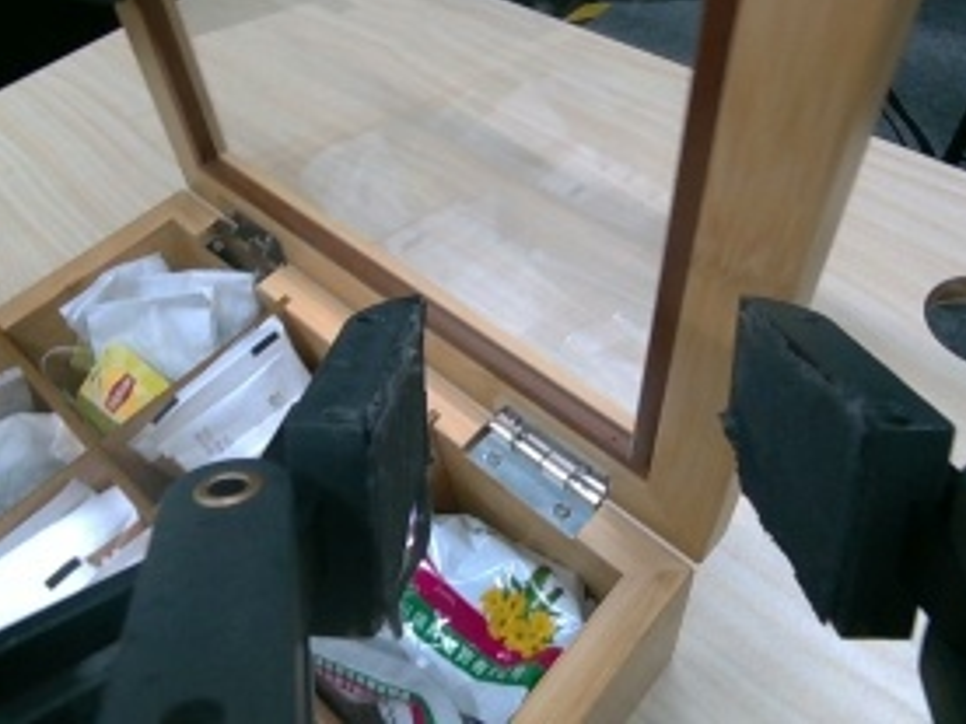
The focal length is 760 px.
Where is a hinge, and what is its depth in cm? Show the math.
Position in the image: (537, 470)
Edges: (483, 428), (592, 510)
Size in the image = sqrt((592 - 483)^2 + (510 - 428)^2) = 136 px
Physical size: about 3.8 cm
Distance = focal length * physical size / size in the image = 760 * 3.8 / 136 = 21.2 cm
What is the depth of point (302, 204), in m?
0.245
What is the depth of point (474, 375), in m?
0.211
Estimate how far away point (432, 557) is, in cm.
19.9
